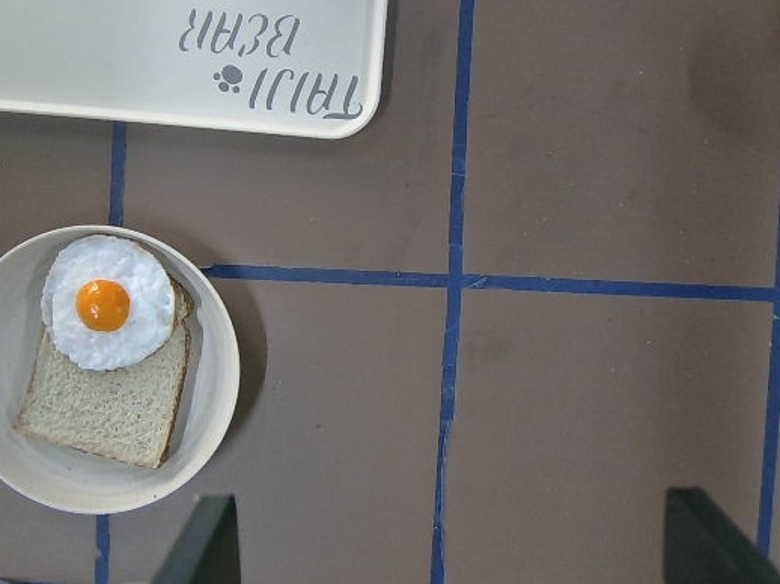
After turning the picture upside down, would the fried egg @ (109, 291) end up nearer the bottom edge than the bread @ (115, 413)?
Answer: Yes
Suppose the image is mirrored so that its top and bottom trade places. Is the bread @ (115, 413) then on the right or left side?
Answer: Left
Because of the fried egg @ (109, 291), which side of the frame is the risky lane, left or right?
Answer: Left
Where should a robot be, right or left of the fried egg @ (109, 291), to pull it away from the side edge of the picture it's nearest?
Answer: Right
Suppose the picture is rotated 270 degrees clockwise. Is the bread @ (115, 413) then in the bottom or top half?
Answer: Bottom
